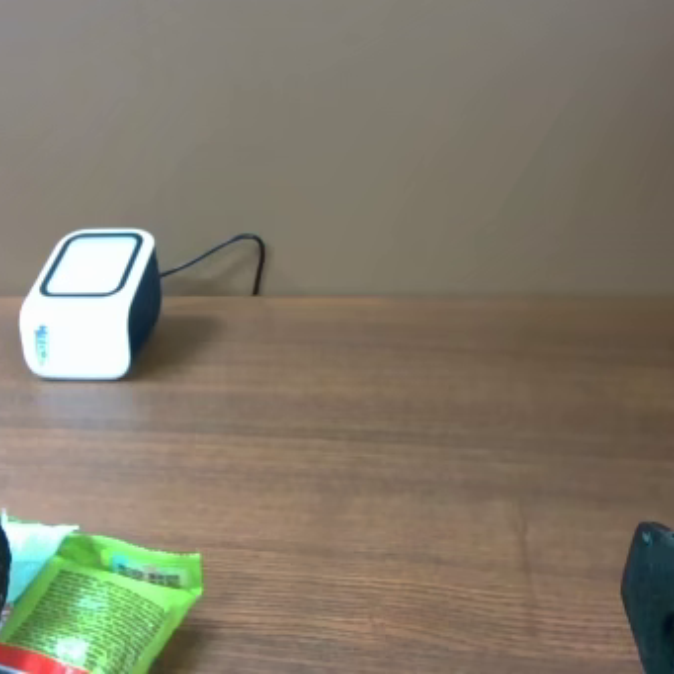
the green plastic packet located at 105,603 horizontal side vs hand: Left
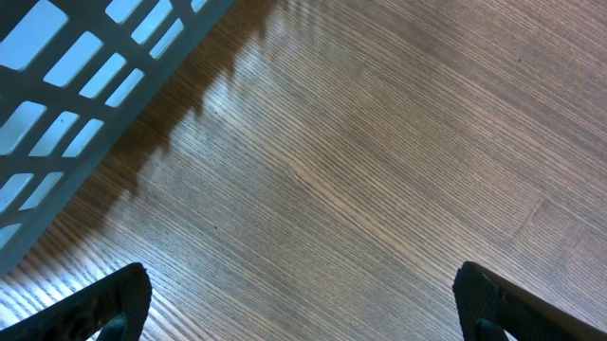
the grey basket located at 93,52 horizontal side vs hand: Left
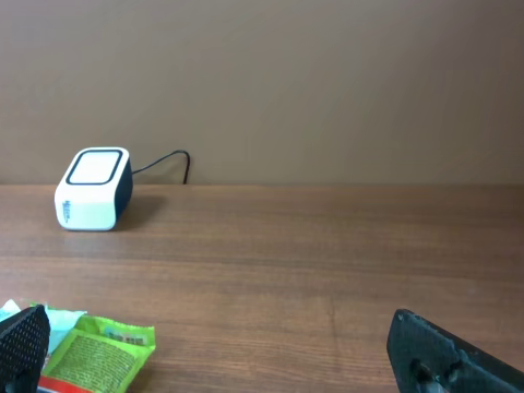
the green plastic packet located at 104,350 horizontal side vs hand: Left
